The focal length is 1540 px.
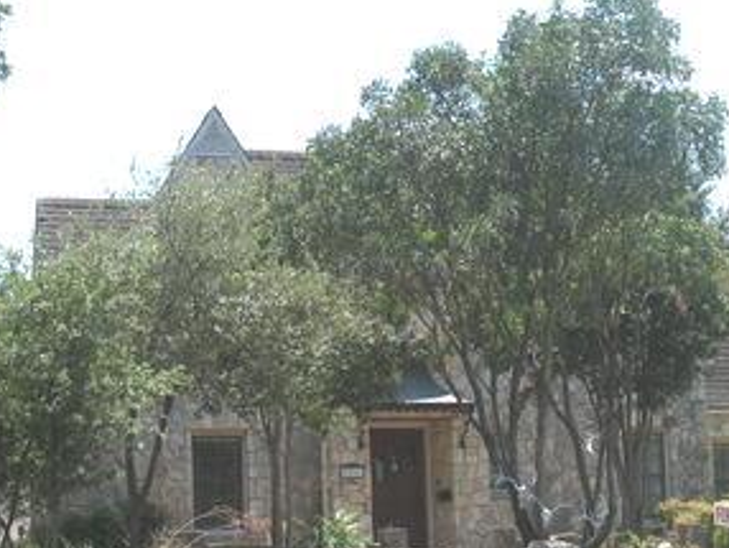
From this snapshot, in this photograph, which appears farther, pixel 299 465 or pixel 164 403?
pixel 299 465

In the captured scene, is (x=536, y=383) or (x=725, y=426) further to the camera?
(x=725, y=426)

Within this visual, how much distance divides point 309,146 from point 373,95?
1351 mm

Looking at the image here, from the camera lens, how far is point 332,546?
1726 cm

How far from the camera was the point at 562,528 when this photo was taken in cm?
2182

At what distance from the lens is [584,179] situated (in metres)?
20.2

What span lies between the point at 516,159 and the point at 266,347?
14.1 ft

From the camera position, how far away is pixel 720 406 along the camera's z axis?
30.4 meters

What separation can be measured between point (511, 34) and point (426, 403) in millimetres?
6384

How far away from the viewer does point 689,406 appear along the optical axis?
1129 inches

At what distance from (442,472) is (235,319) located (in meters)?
8.05

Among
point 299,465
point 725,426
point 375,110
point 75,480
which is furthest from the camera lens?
point 725,426

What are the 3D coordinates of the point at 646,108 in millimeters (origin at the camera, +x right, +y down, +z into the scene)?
(3649, -2141, 20115)

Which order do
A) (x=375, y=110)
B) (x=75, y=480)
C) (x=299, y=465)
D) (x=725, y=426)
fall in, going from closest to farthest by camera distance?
(x=75, y=480) < (x=375, y=110) < (x=299, y=465) < (x=725, y=426)

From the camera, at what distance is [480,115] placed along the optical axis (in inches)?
823

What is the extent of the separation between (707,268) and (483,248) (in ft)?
13.1

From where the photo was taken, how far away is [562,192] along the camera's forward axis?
20410 mm

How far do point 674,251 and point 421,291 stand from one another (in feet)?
11.5

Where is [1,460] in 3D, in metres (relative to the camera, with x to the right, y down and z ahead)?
(-4.33, 2.22, 18.36)

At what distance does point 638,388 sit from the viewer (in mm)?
25048

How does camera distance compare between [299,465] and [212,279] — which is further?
[299,465]

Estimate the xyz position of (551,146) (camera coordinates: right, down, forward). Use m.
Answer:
(2.44, -1.65, 20.18)

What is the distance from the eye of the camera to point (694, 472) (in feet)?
93.5
